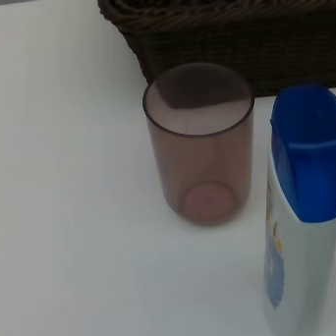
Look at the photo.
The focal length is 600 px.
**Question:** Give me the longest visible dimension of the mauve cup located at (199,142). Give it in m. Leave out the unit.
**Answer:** 0.112

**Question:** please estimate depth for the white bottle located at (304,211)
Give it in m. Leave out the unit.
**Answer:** 0.271

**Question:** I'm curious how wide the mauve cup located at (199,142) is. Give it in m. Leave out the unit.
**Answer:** 0.064

